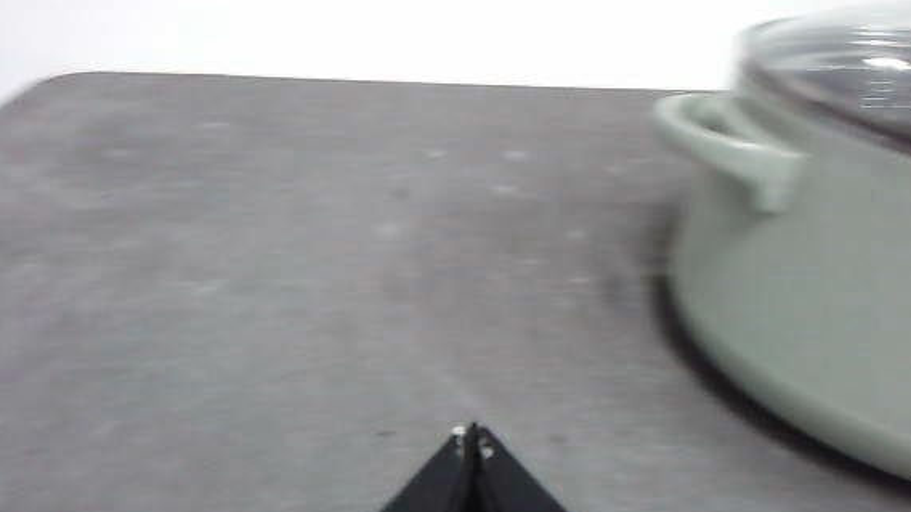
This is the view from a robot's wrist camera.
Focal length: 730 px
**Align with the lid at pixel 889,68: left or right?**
Right.

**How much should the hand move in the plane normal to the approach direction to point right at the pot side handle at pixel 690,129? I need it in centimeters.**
Right: 8.4 cm, up: 3.7 cm.

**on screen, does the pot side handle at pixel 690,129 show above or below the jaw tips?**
Above.

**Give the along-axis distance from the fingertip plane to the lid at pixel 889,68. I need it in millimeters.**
Approx. 276 mm.

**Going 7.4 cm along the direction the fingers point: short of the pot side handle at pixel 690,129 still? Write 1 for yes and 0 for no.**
1

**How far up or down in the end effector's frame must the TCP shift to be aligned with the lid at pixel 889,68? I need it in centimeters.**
Up: 5.5 cm.

